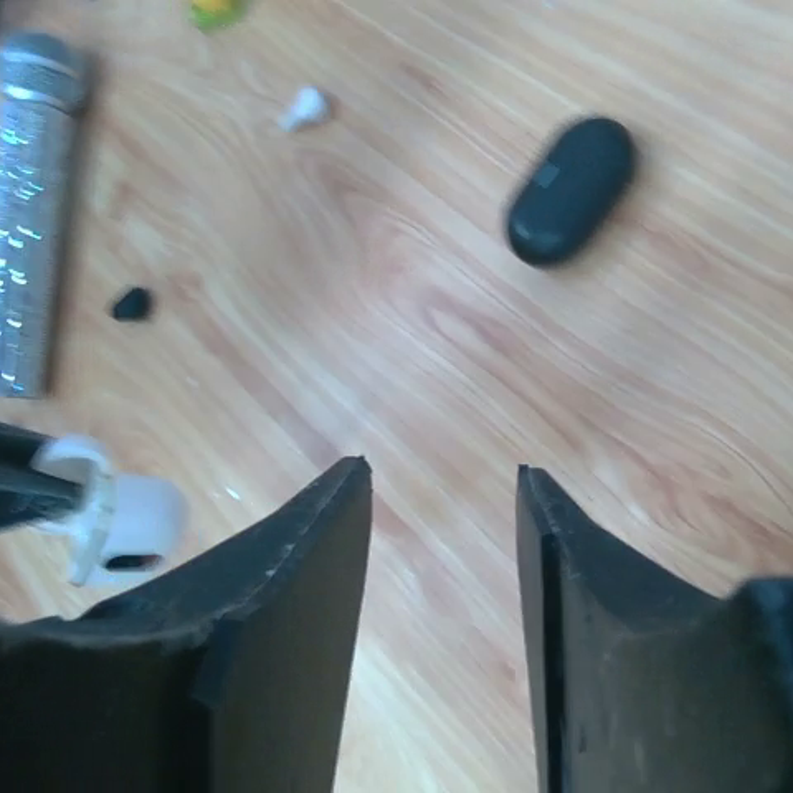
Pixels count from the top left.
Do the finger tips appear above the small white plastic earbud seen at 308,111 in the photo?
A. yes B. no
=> B
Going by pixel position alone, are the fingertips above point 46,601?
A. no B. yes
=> B
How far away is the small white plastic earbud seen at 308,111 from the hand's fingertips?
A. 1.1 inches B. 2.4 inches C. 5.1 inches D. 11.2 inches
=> D
